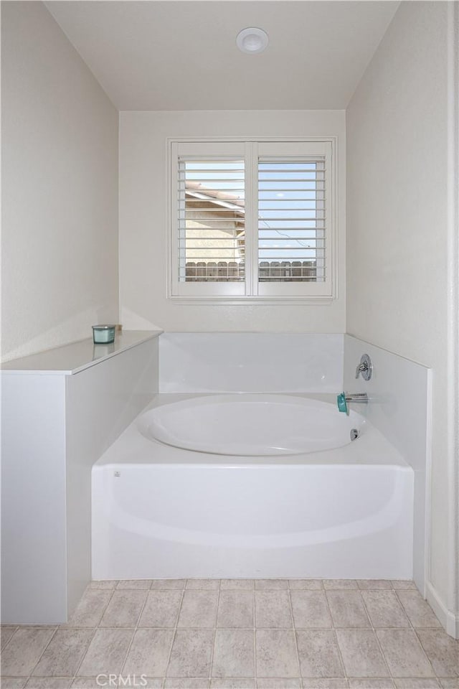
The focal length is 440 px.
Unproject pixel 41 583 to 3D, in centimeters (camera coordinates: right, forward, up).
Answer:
(-59, 138, -76)

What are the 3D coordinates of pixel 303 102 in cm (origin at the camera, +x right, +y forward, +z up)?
(46, 268, 148)

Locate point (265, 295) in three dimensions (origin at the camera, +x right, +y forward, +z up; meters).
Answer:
(0.24, 2.85, 0.32)

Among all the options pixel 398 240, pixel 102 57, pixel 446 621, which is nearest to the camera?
pixel 446 621

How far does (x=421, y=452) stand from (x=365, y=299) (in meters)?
1.05

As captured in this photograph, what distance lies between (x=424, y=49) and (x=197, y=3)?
92cm

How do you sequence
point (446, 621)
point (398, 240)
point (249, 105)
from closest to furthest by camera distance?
point (446, 621) → point (398, 240) → point (249, 105)

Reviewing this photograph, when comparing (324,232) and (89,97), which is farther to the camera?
(324,232)

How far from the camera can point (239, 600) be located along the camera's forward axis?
58.7 inches

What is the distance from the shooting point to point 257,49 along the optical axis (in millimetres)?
2080

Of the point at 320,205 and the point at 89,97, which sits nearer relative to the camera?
the point at 89,97

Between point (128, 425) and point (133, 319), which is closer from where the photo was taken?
point (128, 425)

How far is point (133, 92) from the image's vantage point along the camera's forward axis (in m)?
2.57

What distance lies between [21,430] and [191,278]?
5.62 ft

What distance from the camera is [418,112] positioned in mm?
1581

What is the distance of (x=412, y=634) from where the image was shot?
4.40 feet

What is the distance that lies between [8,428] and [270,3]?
1.91 metres

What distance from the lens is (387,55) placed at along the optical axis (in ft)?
6.40

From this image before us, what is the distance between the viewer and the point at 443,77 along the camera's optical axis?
4.53ft

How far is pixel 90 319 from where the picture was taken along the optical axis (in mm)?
2383

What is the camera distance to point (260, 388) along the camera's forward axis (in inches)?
113

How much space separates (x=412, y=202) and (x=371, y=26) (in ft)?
3.02

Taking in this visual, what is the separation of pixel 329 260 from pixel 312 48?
117cm
